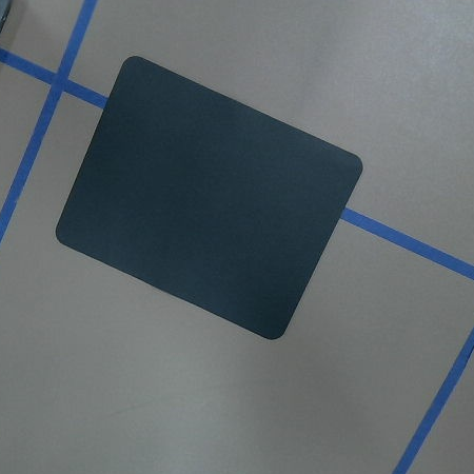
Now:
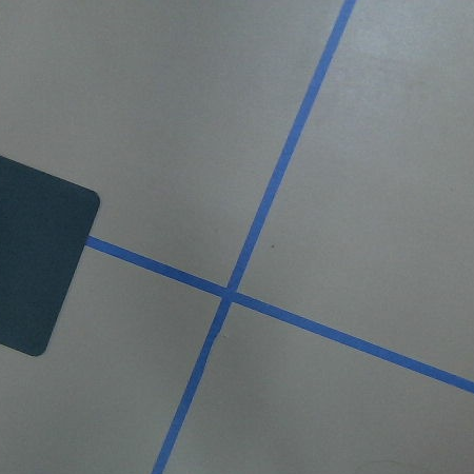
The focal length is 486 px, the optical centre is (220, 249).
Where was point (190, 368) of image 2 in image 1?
[447, 366]
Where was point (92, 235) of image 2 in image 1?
[348, 207]
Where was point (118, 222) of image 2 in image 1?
[380, 194]
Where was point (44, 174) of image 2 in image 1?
[299, 133]
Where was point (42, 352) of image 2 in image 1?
[278, 336]
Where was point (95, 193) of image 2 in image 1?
[357, 158]
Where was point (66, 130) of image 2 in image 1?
[330, 81]
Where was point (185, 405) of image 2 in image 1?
[437, 407]
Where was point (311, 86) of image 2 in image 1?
out of view
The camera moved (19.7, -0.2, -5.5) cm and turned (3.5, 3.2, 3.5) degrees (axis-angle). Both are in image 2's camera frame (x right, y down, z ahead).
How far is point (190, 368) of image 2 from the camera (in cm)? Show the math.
In image 1: (447, 366)
Lens distortion: small
With the camera's turn undone = (447, 366) rotated by (-3.5, -3.2, -3.5) degrees = (425, 381)
Parallax in x = 425 − 190 = 235 px
Pixels from centre = 425 − 220 = 205 px
Depth = (focal length × move right − pixels from centre × move ahead) ÷ parallax = (486 × 19.7 − 205 × (-5.5)) ÷ 235 = (9574.2 − (-1127.5)) ÷ 235 = 10701.7 ÷ 235 = 45.5 cm
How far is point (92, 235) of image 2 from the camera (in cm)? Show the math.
In image 1: (348, 207)
Lens distortion: small
With the camera's turn undone = (348, 207) rotated by (-3.5, -3.2, -3.5) degrees = (317, 230)
Parallax in x = 317 − 92 = 225 px
Pixels from centre = 317 − 220 = 97 px
Depth = (focal length × move right − pixels from centre × move ahead) ÷ parallax = (486 × 19.7 − 97 × (-5.5)) ÷ 225 = (9574.2 − (-533.5)) ÷ 225 = 10107.7 ÷ 225 = 44.9 cm
